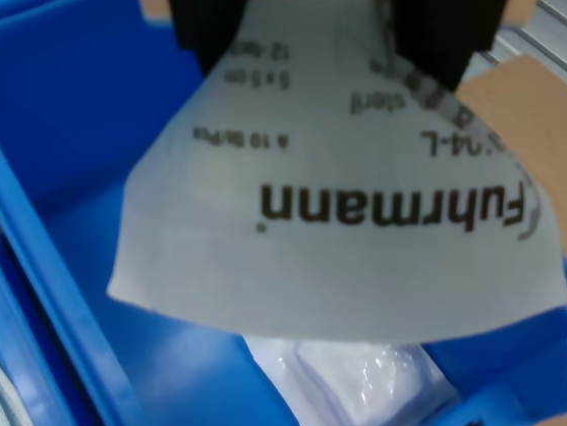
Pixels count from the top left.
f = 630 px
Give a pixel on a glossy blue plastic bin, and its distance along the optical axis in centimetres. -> (65,170), 32 cm
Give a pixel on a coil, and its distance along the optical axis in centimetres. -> I can't answer that: there isn't a coil in the photo.
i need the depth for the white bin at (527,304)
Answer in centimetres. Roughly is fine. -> I'd need a view that shows the white bin, and this one doesn't.
